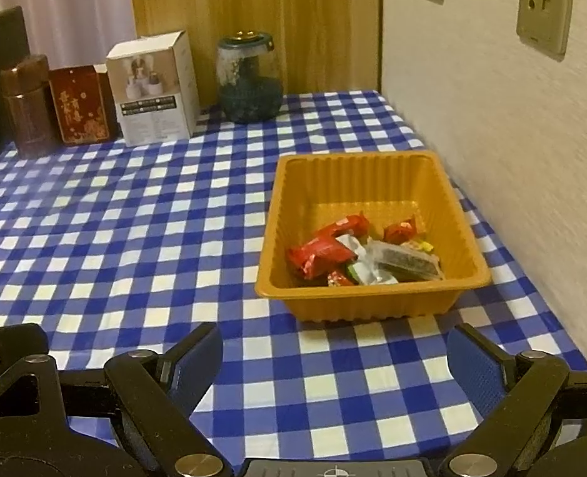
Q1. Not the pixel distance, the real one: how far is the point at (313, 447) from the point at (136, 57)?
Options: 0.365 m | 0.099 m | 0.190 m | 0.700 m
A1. 0.700 m

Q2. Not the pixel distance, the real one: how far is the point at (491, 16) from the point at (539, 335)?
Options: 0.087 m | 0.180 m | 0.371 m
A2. 0.371 m

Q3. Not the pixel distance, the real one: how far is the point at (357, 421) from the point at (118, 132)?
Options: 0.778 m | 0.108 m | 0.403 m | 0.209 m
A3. 0.778 m

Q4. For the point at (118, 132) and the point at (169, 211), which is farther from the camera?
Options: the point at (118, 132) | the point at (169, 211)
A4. the point at (118, 132)

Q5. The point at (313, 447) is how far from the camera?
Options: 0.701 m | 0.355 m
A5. 0.355 m

